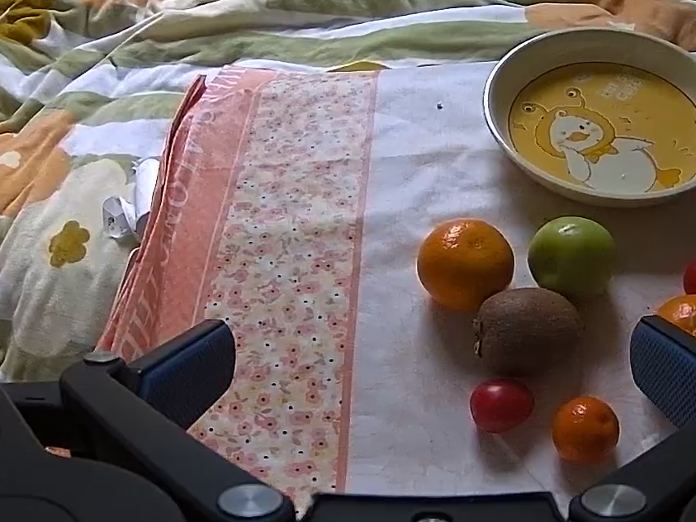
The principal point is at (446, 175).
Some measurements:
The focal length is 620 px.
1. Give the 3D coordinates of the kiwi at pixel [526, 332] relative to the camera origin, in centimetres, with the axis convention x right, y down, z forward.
[5.3, 8.2, 33.6]
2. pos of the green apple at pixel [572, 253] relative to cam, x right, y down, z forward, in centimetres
[8.4, 4.1, 36.0]
